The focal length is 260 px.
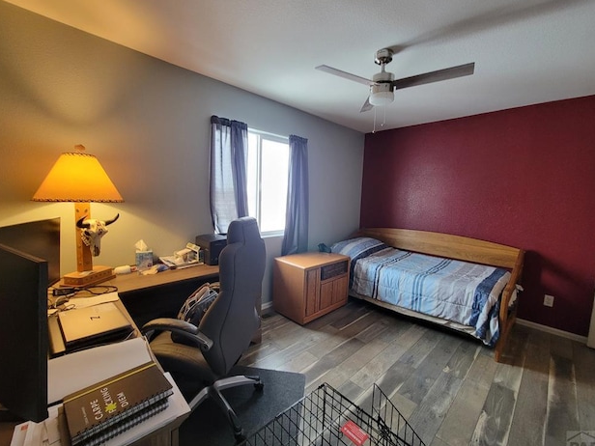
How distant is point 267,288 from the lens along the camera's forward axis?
121 inches

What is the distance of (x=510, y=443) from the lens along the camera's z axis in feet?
4.93

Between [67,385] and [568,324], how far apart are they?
4005mm

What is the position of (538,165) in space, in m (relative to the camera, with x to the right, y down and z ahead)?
(2.60, -0.62, 2.82)

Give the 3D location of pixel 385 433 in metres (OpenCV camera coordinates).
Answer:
(0.33, 0.78, 0.96)

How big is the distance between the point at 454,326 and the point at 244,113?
296cm

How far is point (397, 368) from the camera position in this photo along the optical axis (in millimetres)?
2128

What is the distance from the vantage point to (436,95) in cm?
260

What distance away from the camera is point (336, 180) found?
12.6ft

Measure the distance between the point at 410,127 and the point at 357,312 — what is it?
2.66m

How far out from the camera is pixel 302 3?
1.44 m

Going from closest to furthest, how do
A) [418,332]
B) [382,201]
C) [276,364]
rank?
1. [276,364]
2. [418,332]
3. [382,201]

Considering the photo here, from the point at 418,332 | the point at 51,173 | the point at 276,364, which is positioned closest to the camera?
the point at 51,173

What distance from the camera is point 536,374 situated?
208 cm

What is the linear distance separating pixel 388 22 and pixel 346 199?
264 centimetres

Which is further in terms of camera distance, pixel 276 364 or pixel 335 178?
pixel 335 178

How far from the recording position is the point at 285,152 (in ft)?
10.4

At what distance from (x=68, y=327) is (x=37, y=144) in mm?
1281

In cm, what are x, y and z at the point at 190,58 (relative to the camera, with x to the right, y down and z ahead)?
(-84, -129, 204)

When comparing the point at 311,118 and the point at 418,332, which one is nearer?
the point at 418,332

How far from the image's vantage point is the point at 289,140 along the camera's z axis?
3.06 metres

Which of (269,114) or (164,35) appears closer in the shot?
(164,35)

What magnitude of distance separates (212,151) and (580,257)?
3776 millimetres
